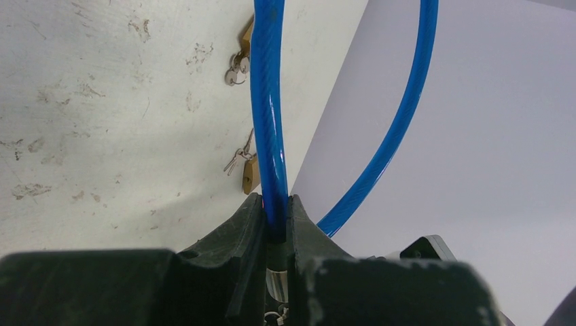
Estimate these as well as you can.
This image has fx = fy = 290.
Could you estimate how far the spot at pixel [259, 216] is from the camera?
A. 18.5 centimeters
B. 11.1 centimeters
B
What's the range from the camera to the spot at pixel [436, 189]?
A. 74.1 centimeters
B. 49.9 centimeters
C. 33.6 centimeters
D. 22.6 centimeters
A
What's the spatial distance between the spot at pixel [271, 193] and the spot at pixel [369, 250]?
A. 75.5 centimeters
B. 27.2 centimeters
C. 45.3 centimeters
A
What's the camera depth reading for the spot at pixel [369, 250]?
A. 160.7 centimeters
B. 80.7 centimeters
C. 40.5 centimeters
B
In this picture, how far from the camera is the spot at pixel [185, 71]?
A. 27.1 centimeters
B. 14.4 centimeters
A
